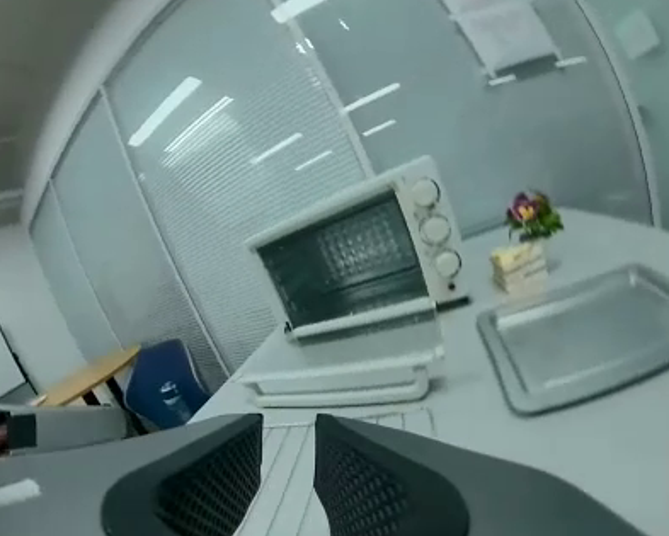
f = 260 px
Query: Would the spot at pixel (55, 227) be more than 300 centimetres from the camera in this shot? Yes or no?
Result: no
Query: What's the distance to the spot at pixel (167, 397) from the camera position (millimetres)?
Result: 745
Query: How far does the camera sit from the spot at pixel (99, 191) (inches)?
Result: 47.6
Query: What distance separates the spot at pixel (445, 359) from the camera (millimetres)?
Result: 347
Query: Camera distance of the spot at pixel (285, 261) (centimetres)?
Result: 65.0
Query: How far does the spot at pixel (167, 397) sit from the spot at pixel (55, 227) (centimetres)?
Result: 209.9
